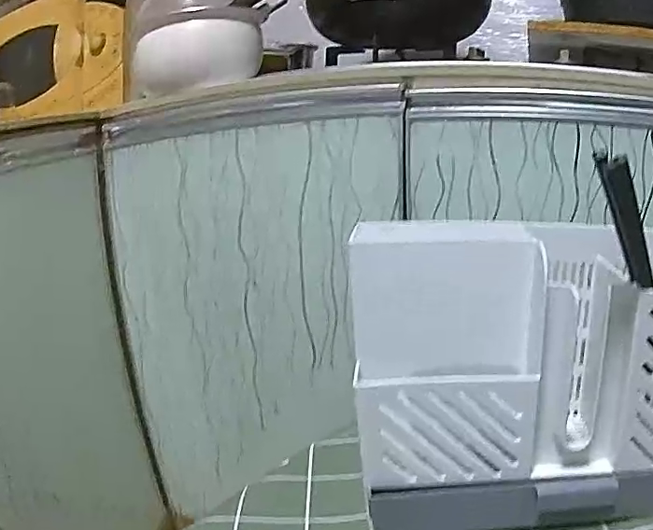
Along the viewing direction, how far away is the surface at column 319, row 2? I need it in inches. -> 35.0 in
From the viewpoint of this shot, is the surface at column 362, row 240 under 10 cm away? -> no
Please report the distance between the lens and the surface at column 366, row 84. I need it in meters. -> 0.676 m
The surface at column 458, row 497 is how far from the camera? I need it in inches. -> 12.2 in
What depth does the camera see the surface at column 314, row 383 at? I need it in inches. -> 31.0 in
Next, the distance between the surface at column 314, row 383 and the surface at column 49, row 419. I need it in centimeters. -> 38.1 cm
